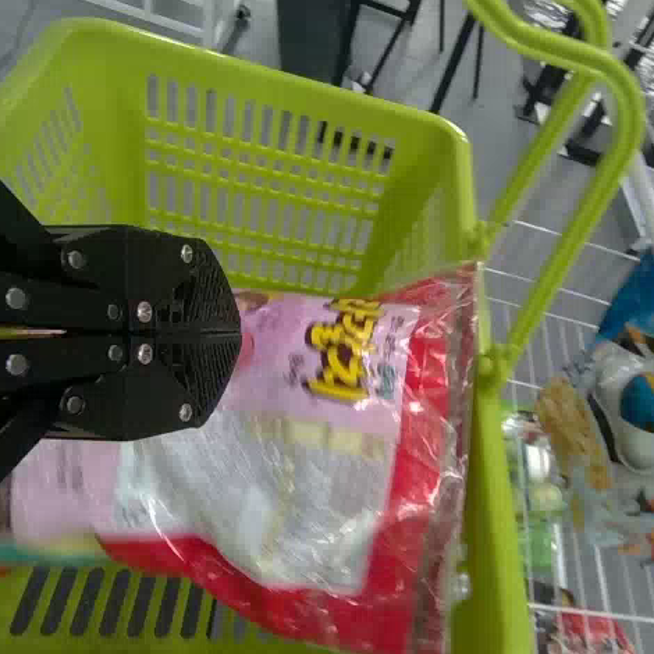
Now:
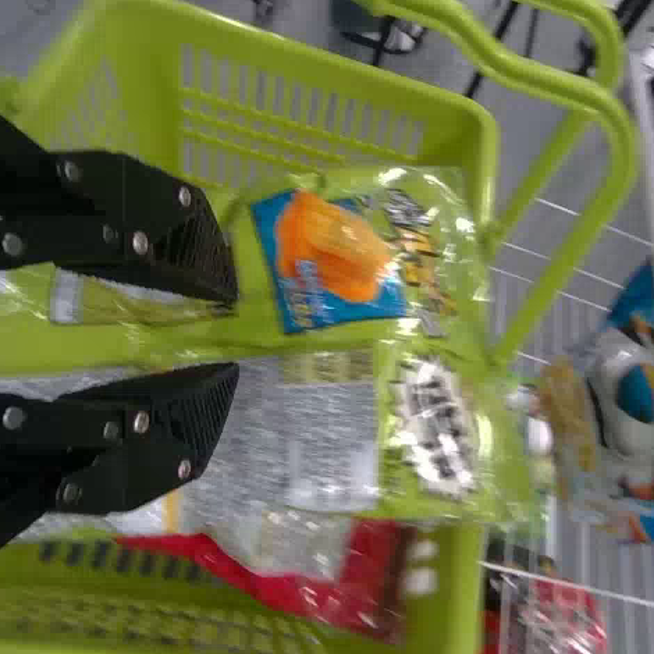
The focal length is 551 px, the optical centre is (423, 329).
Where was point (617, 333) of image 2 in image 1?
[613, 346]
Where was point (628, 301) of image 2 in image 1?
[618, 314]
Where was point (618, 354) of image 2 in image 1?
[617, 366]
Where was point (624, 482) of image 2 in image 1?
[641, 497]
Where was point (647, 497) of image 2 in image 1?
out of view
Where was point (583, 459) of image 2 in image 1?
[594, 479]
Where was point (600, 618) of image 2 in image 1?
[632, 647]
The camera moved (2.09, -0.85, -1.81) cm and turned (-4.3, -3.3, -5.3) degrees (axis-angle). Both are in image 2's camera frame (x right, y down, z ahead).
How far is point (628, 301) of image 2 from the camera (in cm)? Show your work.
In image 1: (618, 314)
Lens distortion: small
Corrected for the turn = (618, 314) rotated by (4.3, 3.3, 5.3) degrees = (658, 292)
Disparity in x = 658 − 628 = 30 px
Pixels from centre = 658 − 423 = 235 px
Depth = (focal length × move right − pixels from centre × move ahead) / disparity = (551 × 2.09 − 235 × (-1.81)) / 30 = (1151.59 − (-425.35)) / 30 = 1576.94 / 30 = 52.6 cm
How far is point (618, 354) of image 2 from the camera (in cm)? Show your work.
In image 1: (617, 366)
Lens distortion: small
Corrected for the turn = (617, 366) rotated by (4.3, 3.3, 5.3) degrees = (650, 345)
Disparity in x = 650 − 618 = 32 px
Pixels from centre = 650 − 423 = 227 px
Depth = (focal length × move right − pixels from centre × move ahead) / disparity = (551 × 2.09 − 227 × (-1.81)) / 32 = (1151.59 − (-410.87)) / 32 = 1562.46 / 32 = 48.8 cm
